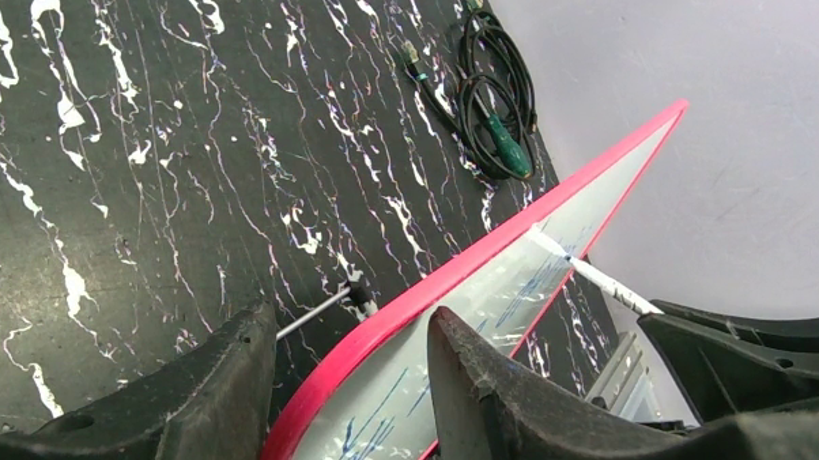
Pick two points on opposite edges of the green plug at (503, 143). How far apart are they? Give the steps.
Real size ≈ 8.6 cm
Edges: (486, 122), (529, 176)
Size in pixels = √((529 − 486)² + (176 − 122)²) = 69 px
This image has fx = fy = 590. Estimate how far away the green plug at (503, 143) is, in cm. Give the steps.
Distance = focal length × real size ÷ size in pixels = 590 × 8.6 ÷ 69 = 73.5 cm
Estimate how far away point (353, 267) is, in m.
0.507
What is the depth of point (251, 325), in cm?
12.3
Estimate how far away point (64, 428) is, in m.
0.074
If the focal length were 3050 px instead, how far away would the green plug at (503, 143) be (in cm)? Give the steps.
Distance = focal length × real size ÷ size in pixels = 3050 × 8.6 ÷ 69 = 380.1 cm
